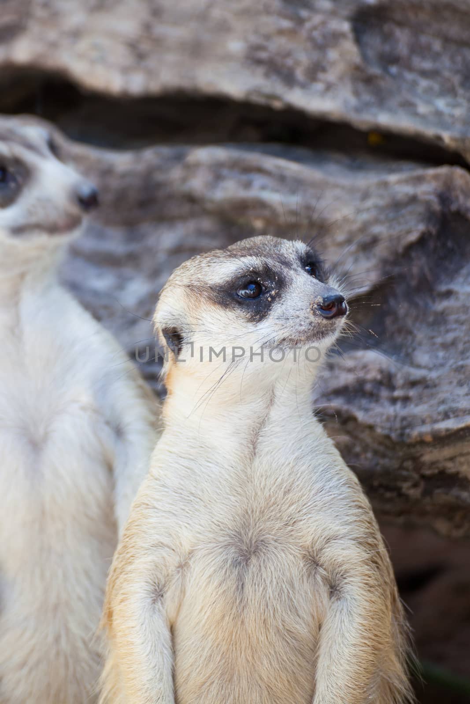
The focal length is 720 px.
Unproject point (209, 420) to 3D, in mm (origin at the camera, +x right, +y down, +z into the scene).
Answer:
(-93, 256, 2689)

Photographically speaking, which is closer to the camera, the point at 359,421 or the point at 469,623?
the point at 359,421

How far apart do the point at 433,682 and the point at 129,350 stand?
2.76 metres

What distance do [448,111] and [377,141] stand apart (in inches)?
21.5

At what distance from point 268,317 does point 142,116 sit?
2999mm

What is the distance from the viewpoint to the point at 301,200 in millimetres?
3980

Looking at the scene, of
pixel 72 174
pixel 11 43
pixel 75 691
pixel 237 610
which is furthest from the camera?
pixel 11 43

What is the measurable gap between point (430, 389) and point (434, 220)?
2.82 feet

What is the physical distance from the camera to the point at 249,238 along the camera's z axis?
3104mm

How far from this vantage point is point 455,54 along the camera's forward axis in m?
3.60

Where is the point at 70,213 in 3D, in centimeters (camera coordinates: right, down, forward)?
(-82, -69, 361)

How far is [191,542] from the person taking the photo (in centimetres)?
251

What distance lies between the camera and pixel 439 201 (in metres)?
3.56

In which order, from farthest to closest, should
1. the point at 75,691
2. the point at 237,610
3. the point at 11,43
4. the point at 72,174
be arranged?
1. the point at 11,43
2. the point at 72,174
3. the point at 75,691
4. the point at 237,610

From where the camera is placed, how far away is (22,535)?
3180 millimetres

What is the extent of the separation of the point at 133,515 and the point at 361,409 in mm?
1367

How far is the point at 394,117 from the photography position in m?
3.67

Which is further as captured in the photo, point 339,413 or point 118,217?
point 118,217

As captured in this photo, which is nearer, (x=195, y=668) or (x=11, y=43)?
(x=195, y=668)

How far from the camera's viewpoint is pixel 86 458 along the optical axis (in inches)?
131

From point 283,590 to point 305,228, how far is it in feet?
7.20

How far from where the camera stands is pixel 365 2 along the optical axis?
3.71 metres

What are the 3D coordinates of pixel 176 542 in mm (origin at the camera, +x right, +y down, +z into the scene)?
(-202, 662, 2514)
